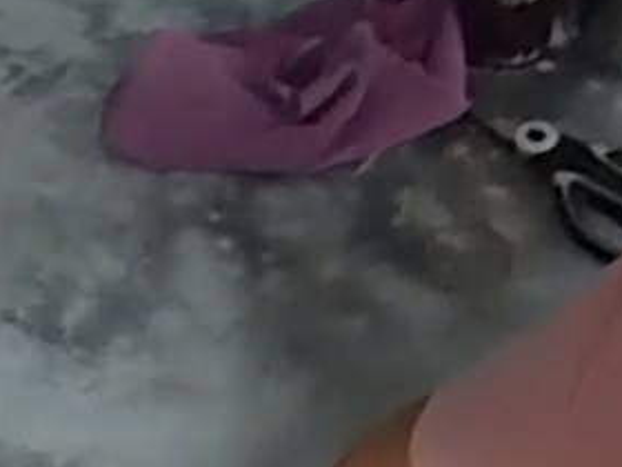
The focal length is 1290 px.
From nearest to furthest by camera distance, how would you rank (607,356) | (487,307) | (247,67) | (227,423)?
(607,356) < (227,423) < (487,307) < (247,67)

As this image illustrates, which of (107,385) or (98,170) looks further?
(98,170)

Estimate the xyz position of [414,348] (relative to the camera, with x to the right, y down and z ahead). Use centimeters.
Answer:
(5.5, 6.1, 69.4)

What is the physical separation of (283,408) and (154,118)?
19.7cm

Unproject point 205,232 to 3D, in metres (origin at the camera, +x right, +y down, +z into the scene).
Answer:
(-0.059, -0.001, 0.724)

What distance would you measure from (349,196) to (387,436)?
318mm

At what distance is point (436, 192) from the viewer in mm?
752

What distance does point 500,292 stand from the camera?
717 mm

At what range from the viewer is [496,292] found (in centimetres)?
71.7

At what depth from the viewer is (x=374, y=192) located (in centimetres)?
74.9

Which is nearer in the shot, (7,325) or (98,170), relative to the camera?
(7,325)

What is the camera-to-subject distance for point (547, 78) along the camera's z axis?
829 millimetres

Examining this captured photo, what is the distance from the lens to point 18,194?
72.7cm

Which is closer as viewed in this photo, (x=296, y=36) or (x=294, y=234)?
(x=294, y=234)

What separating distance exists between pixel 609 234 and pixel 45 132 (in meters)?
0.335

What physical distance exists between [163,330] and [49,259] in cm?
8.5

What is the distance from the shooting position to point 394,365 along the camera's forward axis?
2.251 ft

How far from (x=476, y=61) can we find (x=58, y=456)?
353 mm

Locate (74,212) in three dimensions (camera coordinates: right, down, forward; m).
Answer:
(-0.135, -0.012, 0.729)

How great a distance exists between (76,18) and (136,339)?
280mm

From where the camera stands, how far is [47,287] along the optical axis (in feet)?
2.291

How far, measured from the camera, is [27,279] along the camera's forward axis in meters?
0.701

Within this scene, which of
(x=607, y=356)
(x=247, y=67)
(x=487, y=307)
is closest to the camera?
(x=607, y=356)
